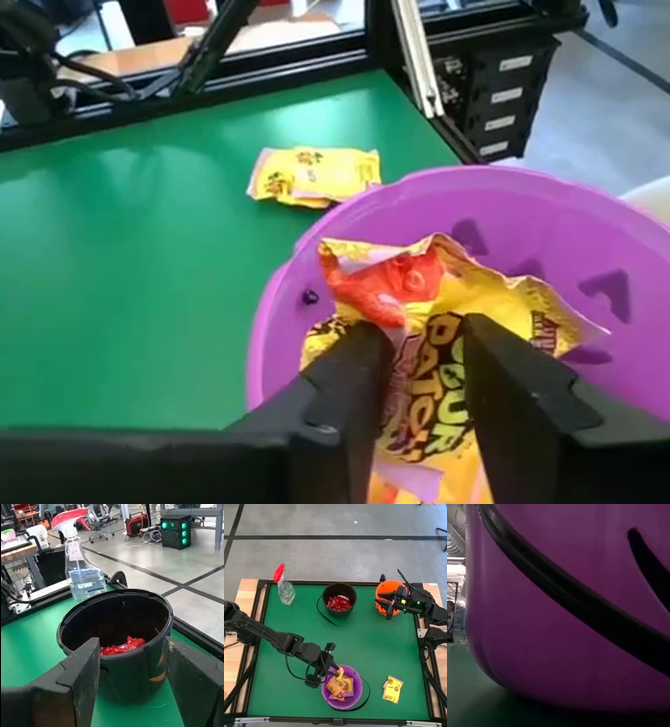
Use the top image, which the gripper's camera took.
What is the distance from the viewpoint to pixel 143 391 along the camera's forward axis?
29.6 centimetres

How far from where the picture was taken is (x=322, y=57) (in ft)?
1.78

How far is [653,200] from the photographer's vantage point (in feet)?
1.93

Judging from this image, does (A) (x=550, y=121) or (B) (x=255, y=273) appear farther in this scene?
(A) (x=550, y=121)

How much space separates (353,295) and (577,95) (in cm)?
216.1

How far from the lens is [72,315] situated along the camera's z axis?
0.34 m

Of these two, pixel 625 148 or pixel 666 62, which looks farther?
pixel 666 62

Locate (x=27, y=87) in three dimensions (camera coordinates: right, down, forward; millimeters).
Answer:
(-275, -148, 436)

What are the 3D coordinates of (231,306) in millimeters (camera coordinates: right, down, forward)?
(-72, 38, 334)

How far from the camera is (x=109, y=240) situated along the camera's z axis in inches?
15.03

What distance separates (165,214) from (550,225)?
0.987ft

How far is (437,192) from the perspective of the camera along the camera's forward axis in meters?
0.22

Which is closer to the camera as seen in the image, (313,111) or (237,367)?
(237,367)

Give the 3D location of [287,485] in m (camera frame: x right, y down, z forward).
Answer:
(-0.004, 0.018, 0.036)

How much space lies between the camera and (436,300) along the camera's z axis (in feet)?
0.33

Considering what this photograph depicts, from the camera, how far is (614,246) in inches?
7.98

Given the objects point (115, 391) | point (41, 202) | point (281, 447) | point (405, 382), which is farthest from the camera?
point (41, 202)

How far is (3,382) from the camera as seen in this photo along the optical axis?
307mm

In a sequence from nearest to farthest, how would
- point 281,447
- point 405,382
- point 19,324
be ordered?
point 281,447 < point 405,382 < point 19,324

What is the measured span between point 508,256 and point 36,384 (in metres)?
0.29

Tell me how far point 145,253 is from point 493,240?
26.1cm

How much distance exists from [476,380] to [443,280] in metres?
0.02

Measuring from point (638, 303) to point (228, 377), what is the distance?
23.1 cm
